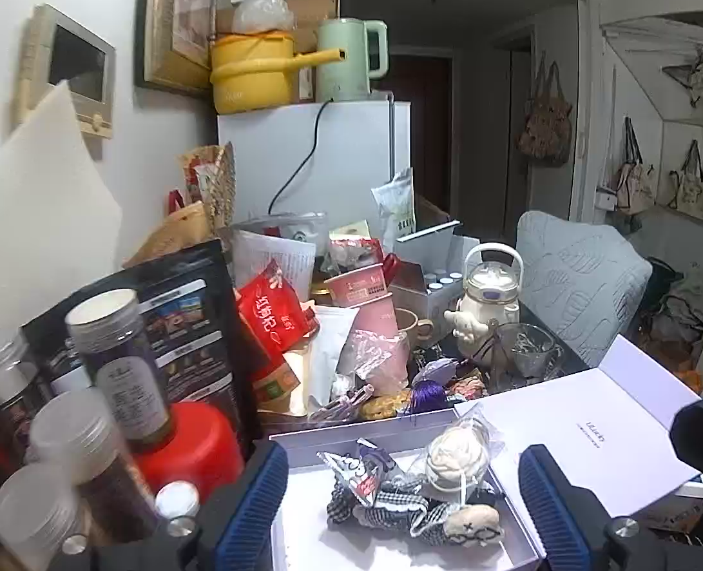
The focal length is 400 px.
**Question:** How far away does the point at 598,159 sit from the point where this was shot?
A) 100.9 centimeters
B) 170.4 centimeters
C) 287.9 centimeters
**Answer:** B

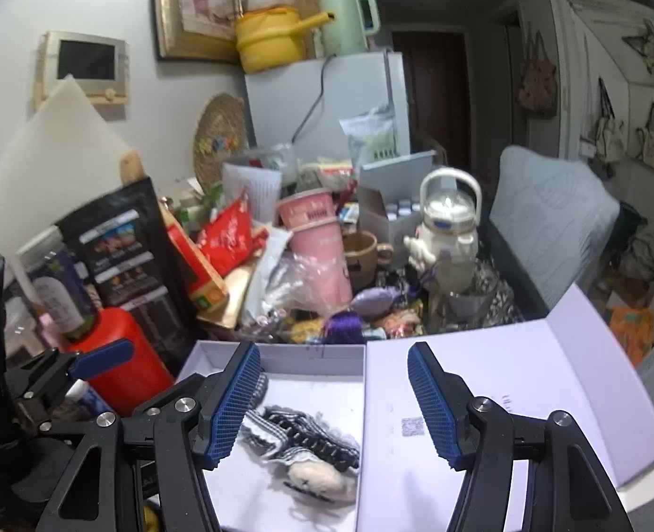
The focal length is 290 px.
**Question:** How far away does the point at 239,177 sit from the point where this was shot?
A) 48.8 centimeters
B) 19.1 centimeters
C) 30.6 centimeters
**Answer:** A

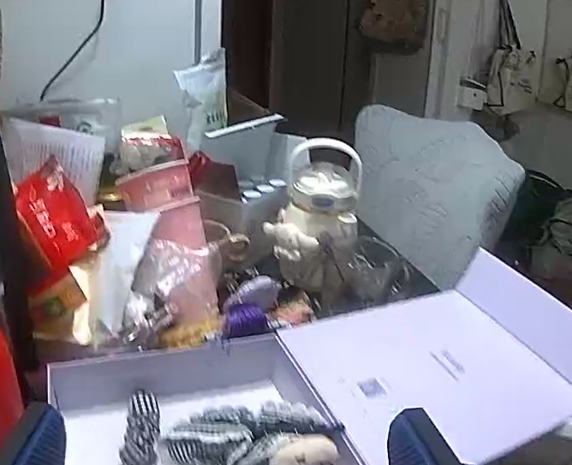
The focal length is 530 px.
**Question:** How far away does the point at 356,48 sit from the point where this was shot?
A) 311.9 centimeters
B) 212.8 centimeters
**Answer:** A

